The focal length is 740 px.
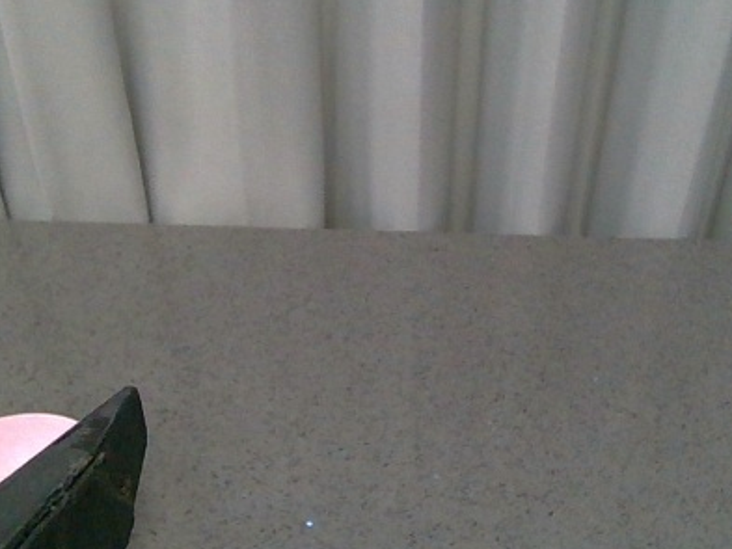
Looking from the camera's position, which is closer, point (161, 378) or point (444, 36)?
point (161, 378)

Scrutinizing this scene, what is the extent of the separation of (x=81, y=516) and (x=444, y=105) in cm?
62.7

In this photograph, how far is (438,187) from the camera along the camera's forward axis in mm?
718

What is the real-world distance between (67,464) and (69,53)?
621 millimetres

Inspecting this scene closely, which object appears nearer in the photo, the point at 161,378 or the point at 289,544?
the point at 289,544

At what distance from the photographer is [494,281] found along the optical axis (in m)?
0.646

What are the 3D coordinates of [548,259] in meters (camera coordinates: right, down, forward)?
(0.167, -0.014, 0.676)

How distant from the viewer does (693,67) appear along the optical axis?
631 millimetres

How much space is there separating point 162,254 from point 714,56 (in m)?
0.517

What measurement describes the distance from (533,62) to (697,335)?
0.885 ft

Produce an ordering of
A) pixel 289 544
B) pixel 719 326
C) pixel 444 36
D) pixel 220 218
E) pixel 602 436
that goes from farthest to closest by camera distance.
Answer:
pixel 220 218
pixel 444 36
pixel 719 326
pixel 602 436
pixel 289 544

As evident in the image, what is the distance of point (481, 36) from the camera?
659mm

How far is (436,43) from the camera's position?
63.5cm

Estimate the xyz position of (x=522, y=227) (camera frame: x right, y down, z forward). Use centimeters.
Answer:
(15.6, -4.7, 73.9)

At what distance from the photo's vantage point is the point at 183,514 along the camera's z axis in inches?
17.46

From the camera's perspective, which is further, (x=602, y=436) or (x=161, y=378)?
(x=161, y=378)

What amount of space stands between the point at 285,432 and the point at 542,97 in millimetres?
374

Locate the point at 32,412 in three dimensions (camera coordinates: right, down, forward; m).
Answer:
(-0.230, 0.095, 0.518)

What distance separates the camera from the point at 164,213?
742 mm

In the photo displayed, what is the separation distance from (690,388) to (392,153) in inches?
12.87

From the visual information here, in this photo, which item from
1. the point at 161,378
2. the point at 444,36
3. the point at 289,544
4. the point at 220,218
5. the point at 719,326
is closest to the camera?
the point at 289,544

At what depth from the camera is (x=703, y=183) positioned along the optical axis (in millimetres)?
697

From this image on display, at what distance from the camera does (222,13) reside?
0.608 meters
